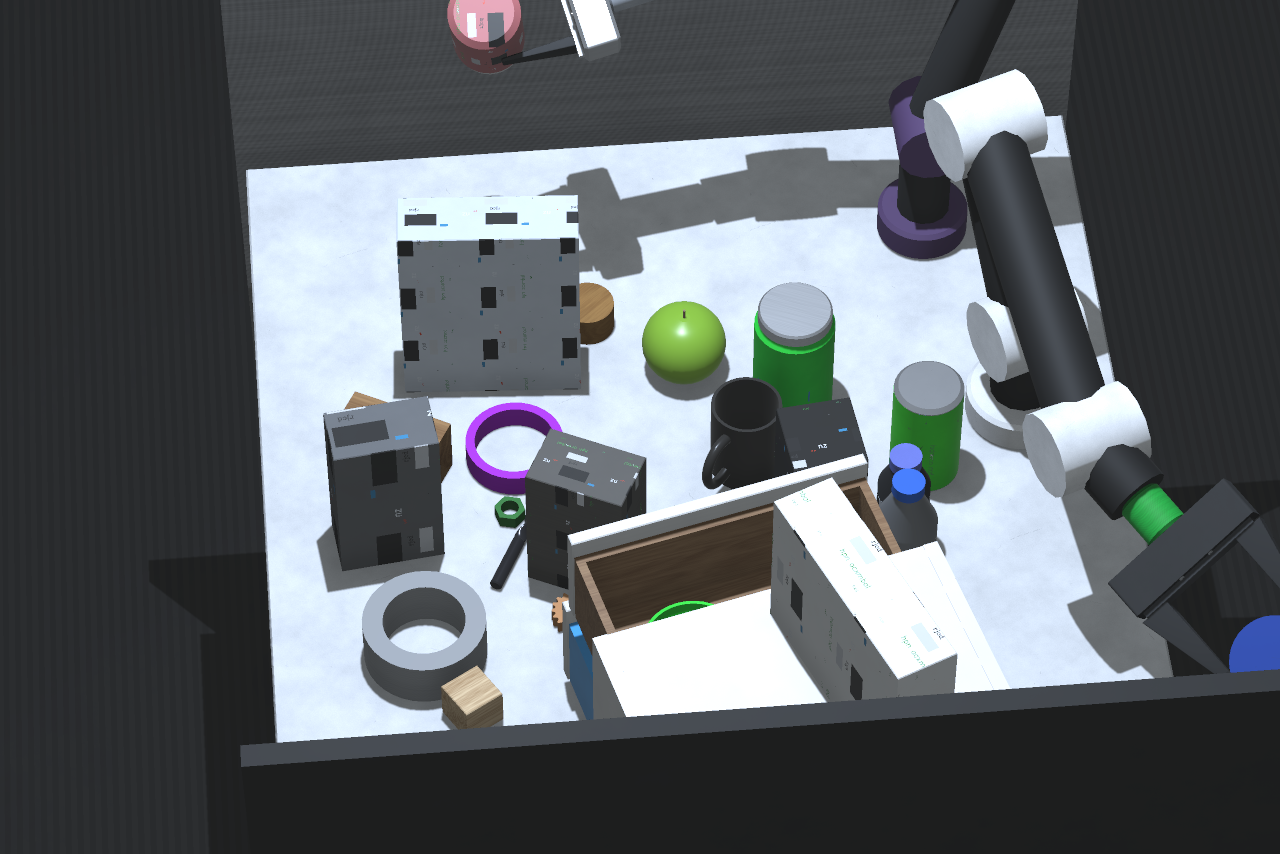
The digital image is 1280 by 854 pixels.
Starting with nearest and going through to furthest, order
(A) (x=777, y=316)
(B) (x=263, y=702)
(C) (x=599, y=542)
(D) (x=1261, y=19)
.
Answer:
(C) (x=599, y=542), (A) (x=777, y=316), (B) (x=263, y=702), (D) (x=1261, y=19)

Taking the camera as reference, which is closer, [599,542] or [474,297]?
[599,542]

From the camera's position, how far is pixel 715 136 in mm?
4910

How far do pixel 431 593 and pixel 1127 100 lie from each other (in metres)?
1.96

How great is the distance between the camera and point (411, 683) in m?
4.41

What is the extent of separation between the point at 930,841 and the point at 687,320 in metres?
0.93

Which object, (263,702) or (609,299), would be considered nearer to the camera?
(609,299)

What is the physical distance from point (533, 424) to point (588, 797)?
3.095 feet

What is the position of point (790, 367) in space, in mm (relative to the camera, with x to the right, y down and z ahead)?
(142, -56, 4561)

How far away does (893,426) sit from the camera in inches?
178.81

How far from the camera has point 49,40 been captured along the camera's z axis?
621.4 centimetres

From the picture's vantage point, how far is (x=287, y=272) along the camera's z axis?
4760mm

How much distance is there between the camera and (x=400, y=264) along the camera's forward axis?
4.52 metres

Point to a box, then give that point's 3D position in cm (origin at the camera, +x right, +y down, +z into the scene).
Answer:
(489,293), at (-14.1, -12.5, 455.2)

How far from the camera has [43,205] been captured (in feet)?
19.80

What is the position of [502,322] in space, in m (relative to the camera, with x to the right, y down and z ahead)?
(-0.130, -0.099, 4.585)

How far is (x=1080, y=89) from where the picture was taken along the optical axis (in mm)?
6158

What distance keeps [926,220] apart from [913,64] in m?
0.19
